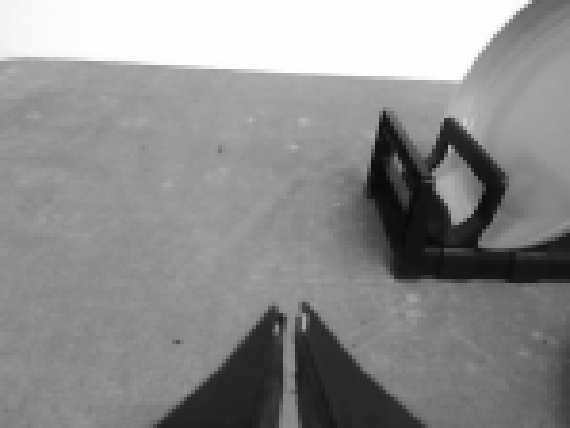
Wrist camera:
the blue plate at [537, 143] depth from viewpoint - 32.8 cm
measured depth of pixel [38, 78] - 60.7 cm
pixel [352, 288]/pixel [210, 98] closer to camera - Pixel [352, 288]
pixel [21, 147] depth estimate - 43.8 cm
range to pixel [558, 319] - 28.9 cm
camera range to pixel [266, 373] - 8.8 cm
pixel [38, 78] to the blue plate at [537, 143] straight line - 60.1 cm
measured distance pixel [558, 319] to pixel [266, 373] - 27.3 cm
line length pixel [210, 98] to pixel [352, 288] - 38.1 cm
